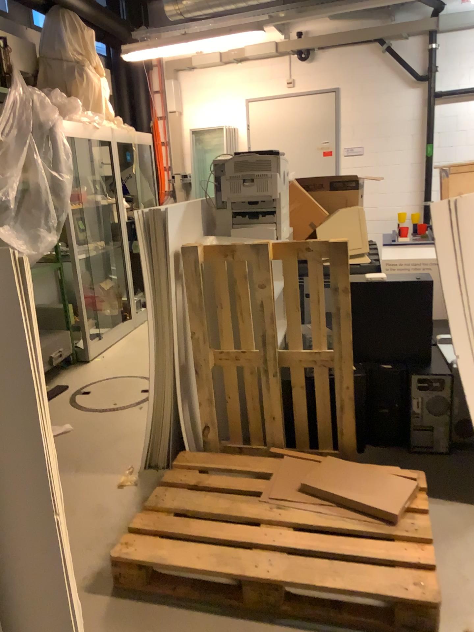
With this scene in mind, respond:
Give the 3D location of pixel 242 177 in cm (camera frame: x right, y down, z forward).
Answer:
(3, -73, 293)

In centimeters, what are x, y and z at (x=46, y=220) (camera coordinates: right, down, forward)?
(-146, -69, 404)

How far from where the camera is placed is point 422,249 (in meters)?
3.94

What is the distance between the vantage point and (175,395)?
2.80 meters

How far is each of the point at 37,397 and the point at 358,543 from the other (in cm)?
139

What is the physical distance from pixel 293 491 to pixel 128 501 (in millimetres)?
823

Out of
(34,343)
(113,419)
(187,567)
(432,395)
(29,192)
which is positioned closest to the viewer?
(34,343)

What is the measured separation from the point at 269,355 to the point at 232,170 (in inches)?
42.0

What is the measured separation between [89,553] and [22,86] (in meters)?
3.18

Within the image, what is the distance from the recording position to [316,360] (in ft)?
8.57

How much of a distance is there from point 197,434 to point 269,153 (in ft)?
5.38

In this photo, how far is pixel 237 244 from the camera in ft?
8.65

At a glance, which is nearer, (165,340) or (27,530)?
(27,530)

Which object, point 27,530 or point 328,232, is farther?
point 328,232

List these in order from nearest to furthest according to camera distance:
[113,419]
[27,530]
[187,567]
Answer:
[27,530] < [187,567] < [113,419]

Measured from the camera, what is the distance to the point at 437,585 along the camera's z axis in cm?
191

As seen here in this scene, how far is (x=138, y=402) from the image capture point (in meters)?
3.65

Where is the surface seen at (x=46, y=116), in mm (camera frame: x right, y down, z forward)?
(-1421, -1451, 3934)

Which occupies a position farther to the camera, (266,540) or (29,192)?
(29,192)

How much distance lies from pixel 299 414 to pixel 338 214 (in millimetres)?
1733

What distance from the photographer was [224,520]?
7.07 feet

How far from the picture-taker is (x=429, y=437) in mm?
2777

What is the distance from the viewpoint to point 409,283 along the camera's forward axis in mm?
2768
